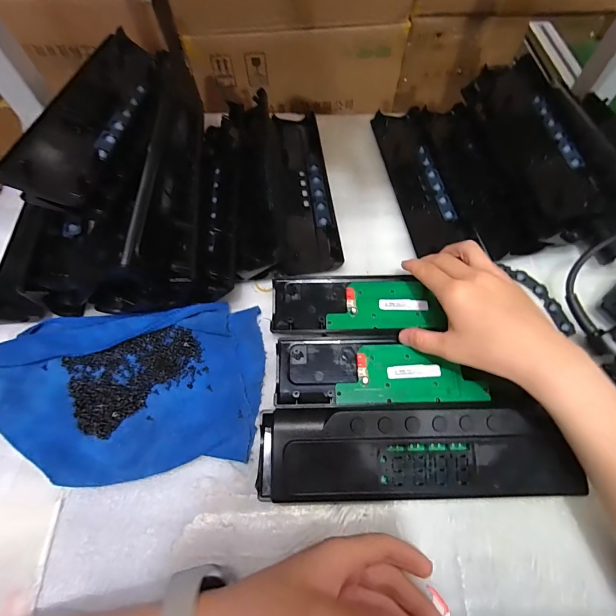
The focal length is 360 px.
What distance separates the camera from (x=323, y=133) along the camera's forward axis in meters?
0.462

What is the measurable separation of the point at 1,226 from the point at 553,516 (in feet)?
2.021

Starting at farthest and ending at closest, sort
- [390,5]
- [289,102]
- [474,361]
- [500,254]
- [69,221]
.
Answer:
[289,102]
[390,5]
[500,254]
[69,221]
[474,361]

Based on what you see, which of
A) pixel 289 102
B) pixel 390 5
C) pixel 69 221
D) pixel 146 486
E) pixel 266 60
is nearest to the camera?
pixel 146 486

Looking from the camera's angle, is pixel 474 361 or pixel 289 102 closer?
pixel 474 361

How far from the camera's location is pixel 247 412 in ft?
1.089

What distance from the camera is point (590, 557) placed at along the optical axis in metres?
0.288

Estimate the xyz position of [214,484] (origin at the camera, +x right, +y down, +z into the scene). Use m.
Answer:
(-0.078, 0.145, 0.313)

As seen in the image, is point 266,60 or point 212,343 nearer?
point 212,343

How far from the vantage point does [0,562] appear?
29.3cm

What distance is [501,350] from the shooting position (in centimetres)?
26.5

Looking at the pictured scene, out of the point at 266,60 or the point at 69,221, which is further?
the point at 266,60

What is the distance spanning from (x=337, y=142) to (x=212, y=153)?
163 mm

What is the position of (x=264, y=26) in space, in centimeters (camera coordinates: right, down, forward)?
(-10.1, -66.4, 80.0)

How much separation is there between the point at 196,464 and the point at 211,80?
0.949 meters

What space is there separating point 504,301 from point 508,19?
966 millimetres

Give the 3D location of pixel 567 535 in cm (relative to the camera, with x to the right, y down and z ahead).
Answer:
(20.5, 17.8, 29.2)

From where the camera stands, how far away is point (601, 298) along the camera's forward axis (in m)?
0.371

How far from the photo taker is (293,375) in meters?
0.346

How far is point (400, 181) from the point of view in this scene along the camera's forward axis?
44.5cm

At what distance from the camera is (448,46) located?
89.5 centimetres

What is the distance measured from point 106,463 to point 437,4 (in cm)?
109.0

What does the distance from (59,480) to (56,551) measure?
4.9 centimetres
